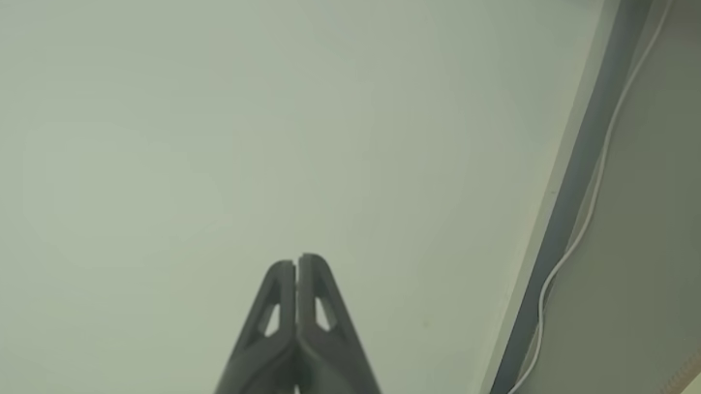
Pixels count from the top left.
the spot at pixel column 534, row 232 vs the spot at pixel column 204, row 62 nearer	The spot at pixel column 204, row 62.
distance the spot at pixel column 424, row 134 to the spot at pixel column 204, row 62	316mm.
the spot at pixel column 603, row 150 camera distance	753mm.
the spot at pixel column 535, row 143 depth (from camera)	749mm.
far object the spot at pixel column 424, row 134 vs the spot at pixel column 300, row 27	The spot at pixel column 424, row 134.
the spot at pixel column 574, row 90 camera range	720mm.
